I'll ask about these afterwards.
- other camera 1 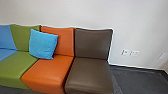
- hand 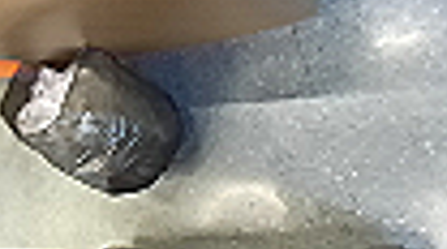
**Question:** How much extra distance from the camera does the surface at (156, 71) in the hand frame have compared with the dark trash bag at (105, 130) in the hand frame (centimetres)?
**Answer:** 24.2

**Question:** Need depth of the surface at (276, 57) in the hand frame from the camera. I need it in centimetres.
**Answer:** 74.1

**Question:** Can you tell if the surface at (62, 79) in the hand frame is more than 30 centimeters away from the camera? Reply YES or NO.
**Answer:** YES

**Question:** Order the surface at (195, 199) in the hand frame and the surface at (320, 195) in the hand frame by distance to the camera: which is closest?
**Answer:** surface at (320, 195) in the hand frame

